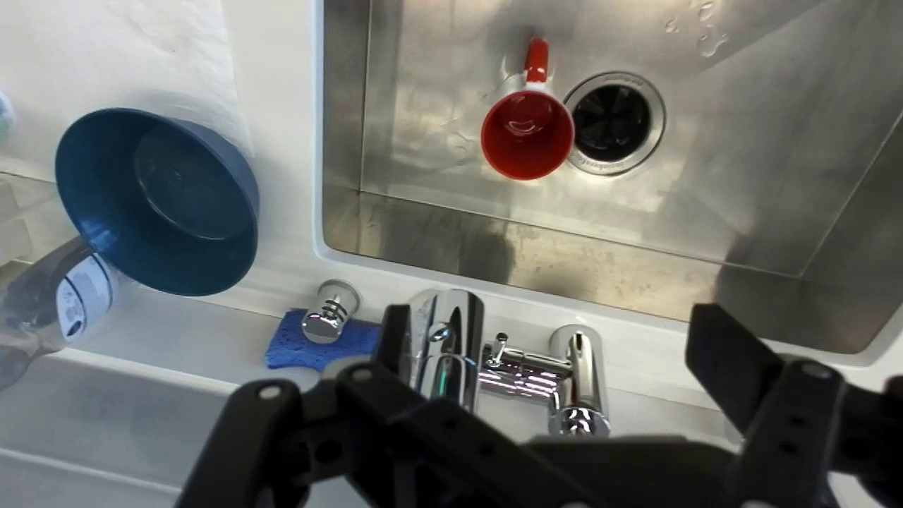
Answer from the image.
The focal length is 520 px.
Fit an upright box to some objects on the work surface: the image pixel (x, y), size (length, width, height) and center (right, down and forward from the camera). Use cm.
1. blue bowl: [172, 204], [17.1, 16.2, 6.6], [-24.6, -5.1, 47.2] cm

